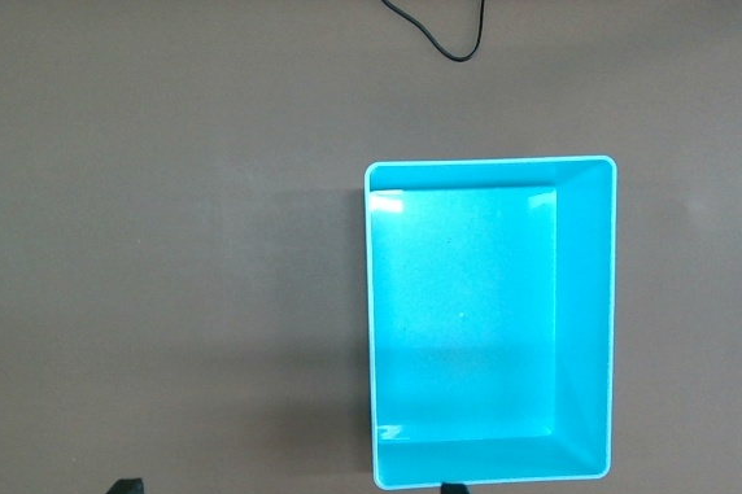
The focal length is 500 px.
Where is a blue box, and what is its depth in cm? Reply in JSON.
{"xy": [492, 252], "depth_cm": 58.0}
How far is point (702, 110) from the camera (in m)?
0.573
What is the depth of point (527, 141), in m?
0.571
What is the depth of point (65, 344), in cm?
57.8
